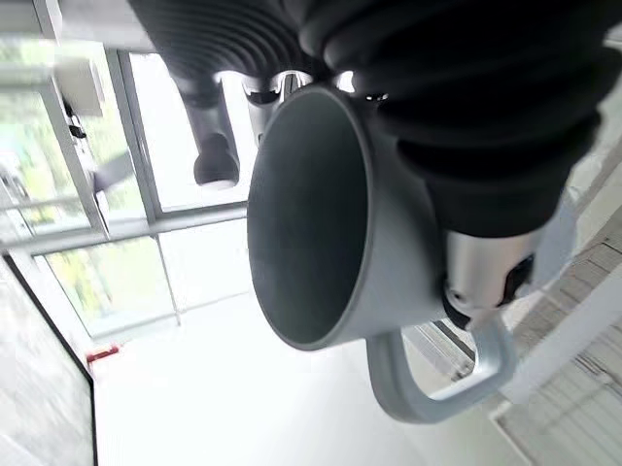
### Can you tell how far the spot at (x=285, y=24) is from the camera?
6.9 cm.

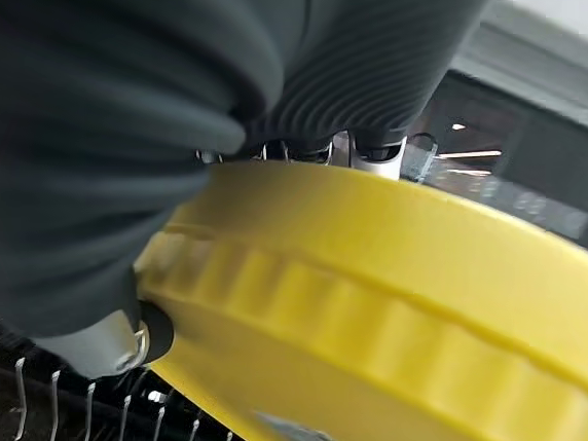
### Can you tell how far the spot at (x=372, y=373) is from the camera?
7.3 cm.

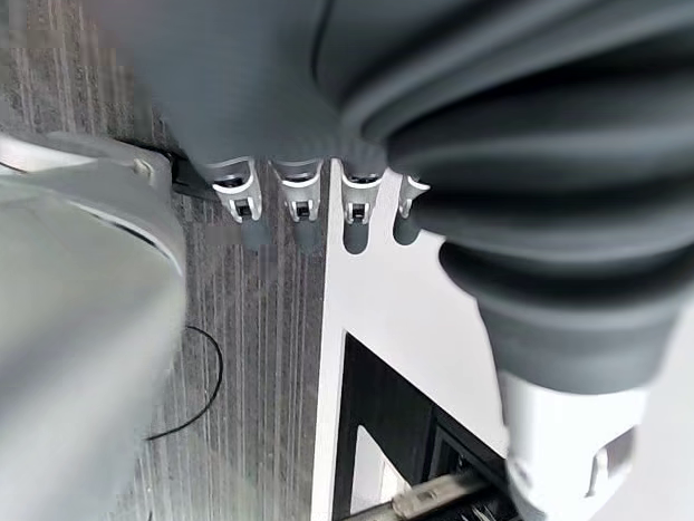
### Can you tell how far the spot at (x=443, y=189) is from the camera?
6.4 cm.

